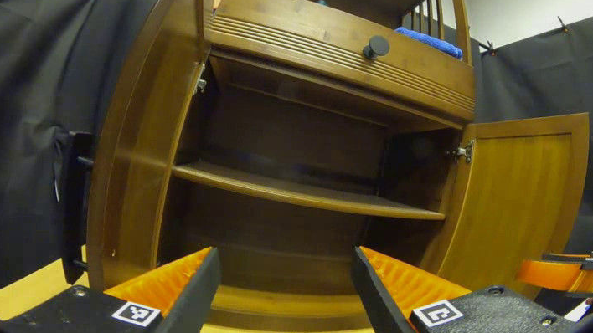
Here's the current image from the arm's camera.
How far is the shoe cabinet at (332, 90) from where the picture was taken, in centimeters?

43.1 cm

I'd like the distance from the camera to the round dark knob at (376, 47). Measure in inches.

14.6 in

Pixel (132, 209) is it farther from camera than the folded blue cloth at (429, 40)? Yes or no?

no

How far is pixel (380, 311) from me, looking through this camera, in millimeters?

105 mm

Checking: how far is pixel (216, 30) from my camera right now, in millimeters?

333 mm

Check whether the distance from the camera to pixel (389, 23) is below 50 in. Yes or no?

yes

